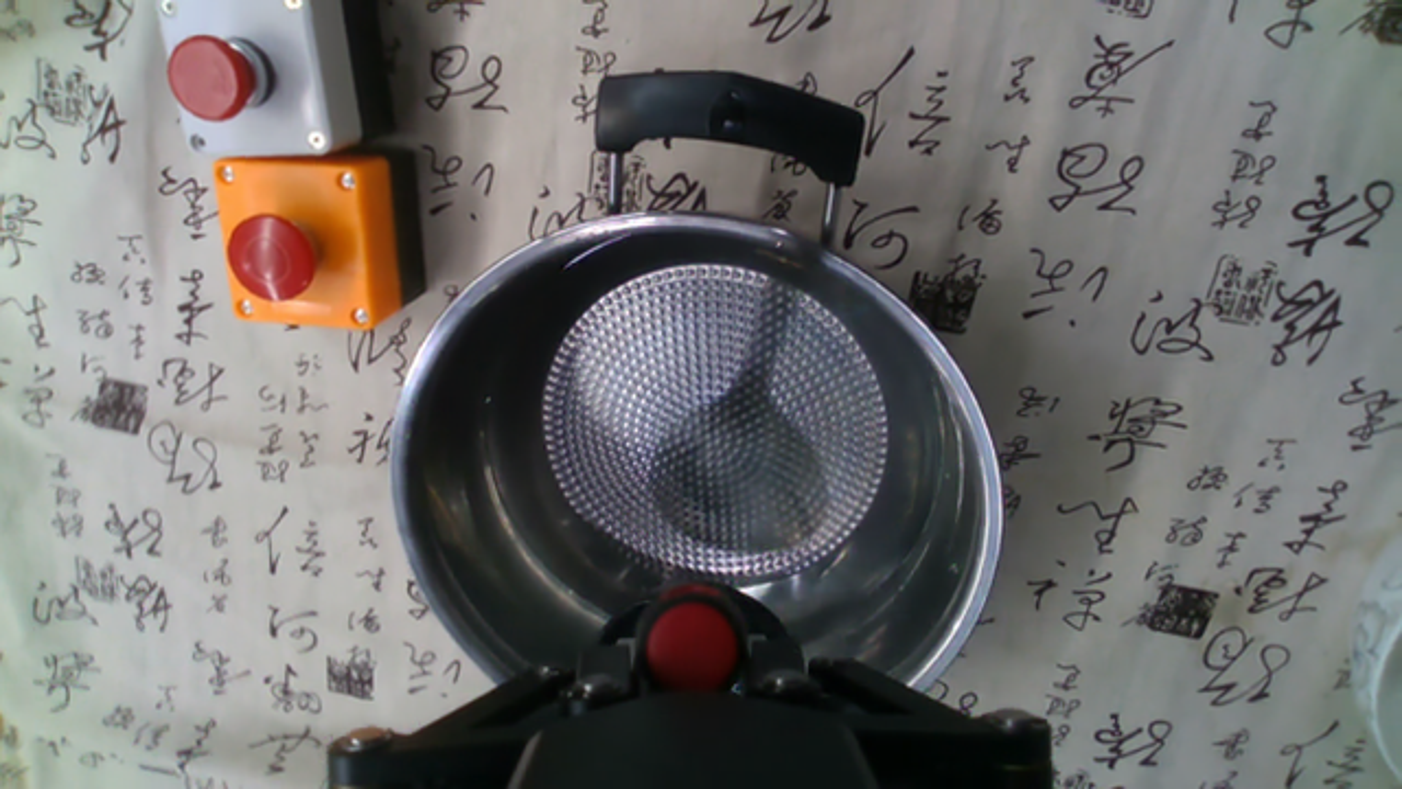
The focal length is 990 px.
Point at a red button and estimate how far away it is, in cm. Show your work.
Location: (270, 244)
Opposite edges: (239, 225), (304, 290)
Span in the image = sqrt((304 - 239)^2 + (290 - 225)^2) = 92 px
Physical span: about 4.0 cm
Depth = focal length * physical span / span in the image = 990 * 4.0 / 92 = 43.0 cm
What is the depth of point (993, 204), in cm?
47.7
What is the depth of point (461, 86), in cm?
49.2
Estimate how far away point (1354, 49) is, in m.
0.43
